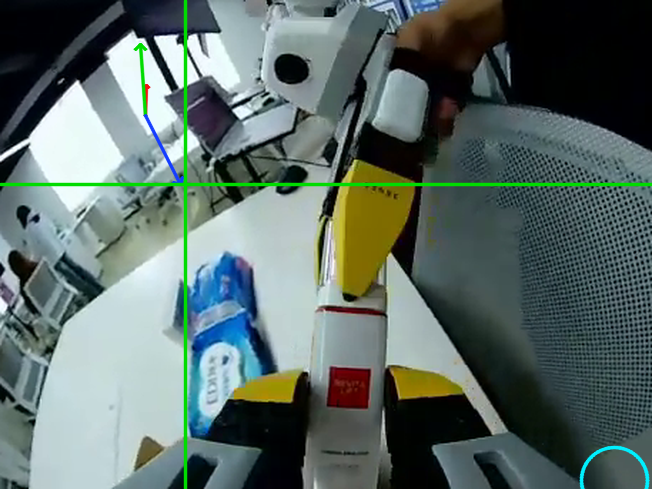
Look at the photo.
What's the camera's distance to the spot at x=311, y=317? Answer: 39.9 centimeters
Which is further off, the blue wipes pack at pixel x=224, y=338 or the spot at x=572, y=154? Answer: the blue wipes pack at pixel x=224, y=338
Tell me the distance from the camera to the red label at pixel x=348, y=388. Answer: 9.9 centimeters
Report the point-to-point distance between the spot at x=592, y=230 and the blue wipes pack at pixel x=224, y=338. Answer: 42.3 centimeters
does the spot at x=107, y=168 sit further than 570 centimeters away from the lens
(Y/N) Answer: N
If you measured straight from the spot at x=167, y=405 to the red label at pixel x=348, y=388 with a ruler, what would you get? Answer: 42.9 centimeters
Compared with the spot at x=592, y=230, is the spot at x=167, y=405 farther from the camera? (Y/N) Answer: Y
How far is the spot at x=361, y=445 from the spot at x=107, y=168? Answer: 549.2 centimeters
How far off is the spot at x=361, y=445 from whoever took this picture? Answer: 9.0 centimeters
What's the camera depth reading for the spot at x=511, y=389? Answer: 23.5 centimeters
